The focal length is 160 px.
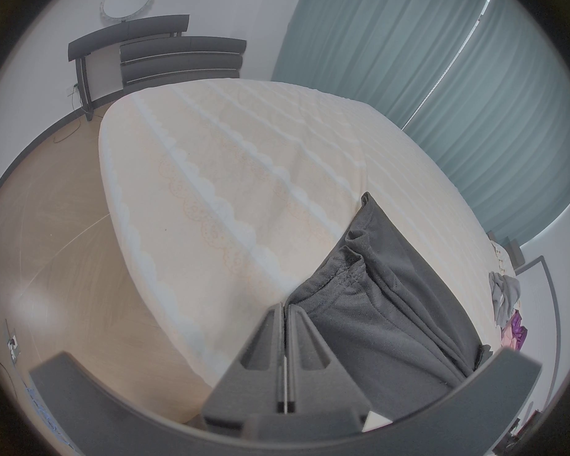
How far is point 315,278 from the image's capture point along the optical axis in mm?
118

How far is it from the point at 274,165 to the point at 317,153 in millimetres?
83

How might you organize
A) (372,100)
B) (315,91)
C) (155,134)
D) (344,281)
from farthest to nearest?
1. (372,100)
2. (315,91)
3. (155,134)
4. (344,281)

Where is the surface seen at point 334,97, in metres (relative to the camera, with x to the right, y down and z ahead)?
(0.223, -0.591, 0.578)

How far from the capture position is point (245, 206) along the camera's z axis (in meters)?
0.14

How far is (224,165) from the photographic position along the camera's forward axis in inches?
6.06

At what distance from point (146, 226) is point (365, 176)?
0.929 ft

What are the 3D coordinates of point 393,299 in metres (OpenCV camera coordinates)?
(0.102, 0.067, 0.124)

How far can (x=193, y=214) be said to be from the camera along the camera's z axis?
12.0cm

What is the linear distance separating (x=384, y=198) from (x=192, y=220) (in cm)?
26.1

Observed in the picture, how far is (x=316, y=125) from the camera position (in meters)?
0.28

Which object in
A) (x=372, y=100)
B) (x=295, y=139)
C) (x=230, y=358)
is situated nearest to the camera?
(x=230, y=358)

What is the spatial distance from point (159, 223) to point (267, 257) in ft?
0.30

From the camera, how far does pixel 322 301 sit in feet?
0.35

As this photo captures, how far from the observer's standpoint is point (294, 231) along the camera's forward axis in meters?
0.14

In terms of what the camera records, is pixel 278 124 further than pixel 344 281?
Yes

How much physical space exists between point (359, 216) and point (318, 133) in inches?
7.44

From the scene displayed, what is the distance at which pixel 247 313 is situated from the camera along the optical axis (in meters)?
0.10

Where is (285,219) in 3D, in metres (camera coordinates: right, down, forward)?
(0.000, -0.008, 0.144)

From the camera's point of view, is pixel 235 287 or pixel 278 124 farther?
pixel 278 124

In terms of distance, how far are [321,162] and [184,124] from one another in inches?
7.63

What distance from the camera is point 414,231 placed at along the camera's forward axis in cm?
21.7
